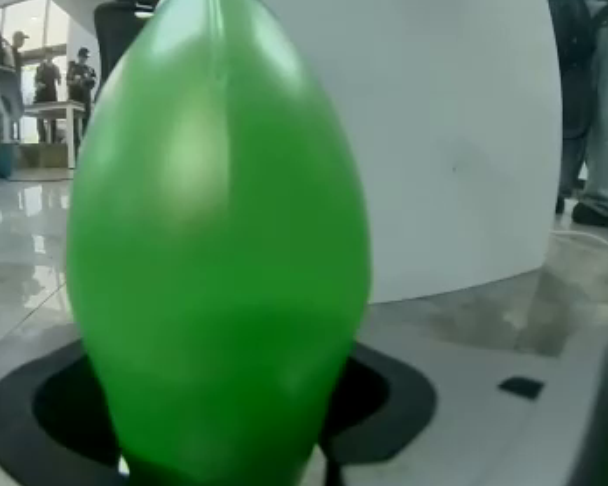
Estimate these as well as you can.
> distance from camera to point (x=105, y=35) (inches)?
The camera is 31.6 in from point (x=105, y=35).
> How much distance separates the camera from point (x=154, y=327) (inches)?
That's 2.7 in.
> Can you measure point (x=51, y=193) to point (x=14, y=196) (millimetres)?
They're about 180 mm apart.
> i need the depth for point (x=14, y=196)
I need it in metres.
The camera is 0.703 m from point (x=14, y=196).
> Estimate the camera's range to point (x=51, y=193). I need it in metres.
Approximately 0.844 m.
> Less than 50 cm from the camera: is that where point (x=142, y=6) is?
no
